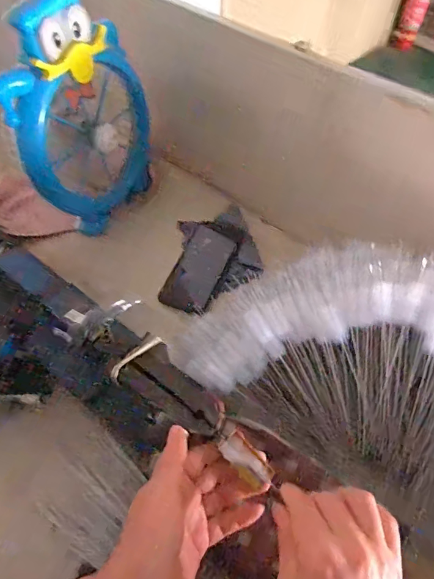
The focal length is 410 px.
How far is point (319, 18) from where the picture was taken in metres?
2.085

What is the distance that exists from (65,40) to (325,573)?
60.3 centimetres

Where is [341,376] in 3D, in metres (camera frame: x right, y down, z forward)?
(0.143, 0.099, 0.452)

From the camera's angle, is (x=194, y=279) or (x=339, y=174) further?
(x=339, y=174)

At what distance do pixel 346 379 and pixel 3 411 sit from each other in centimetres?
41.6

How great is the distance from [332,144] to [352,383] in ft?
1.499

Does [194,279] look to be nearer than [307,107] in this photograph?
Yes

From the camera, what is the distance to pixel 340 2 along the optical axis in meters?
2.090

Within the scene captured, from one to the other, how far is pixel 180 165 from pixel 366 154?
332 millimetres

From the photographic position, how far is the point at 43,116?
0.545m

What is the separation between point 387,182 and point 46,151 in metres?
0.551

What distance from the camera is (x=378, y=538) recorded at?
255 millimetres

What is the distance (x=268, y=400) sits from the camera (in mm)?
473

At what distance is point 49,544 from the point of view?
43.0cm

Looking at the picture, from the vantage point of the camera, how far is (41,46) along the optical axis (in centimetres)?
49.7

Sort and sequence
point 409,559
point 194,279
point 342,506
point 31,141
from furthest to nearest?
point 194,279, point 31,141, point 409,559, point 342,506

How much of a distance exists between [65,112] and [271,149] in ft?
1.114

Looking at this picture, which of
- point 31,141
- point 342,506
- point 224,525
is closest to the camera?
point 342,506

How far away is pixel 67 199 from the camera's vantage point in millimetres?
638

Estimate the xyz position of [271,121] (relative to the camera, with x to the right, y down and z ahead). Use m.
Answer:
(0.098, -0.293, 0.726)

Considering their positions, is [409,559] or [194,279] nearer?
[409,559]

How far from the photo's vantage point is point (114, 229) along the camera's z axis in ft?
2.398

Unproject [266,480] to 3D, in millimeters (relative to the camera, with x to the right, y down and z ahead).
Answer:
(41, 158, 328)
